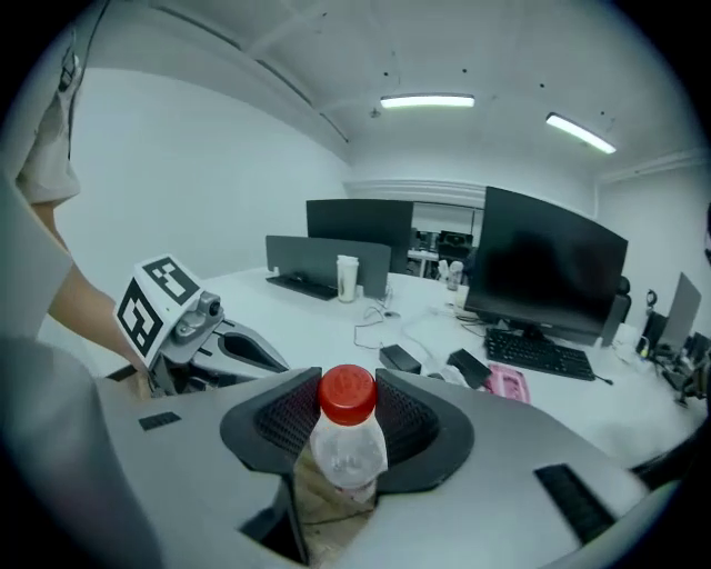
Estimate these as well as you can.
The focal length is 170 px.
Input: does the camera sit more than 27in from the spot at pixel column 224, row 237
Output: Yes.
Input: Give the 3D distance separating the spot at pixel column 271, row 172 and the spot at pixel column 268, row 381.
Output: Roughly 2297mm.
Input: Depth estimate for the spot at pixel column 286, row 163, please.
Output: I'd say 1791mm.
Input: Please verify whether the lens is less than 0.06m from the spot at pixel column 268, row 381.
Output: No.
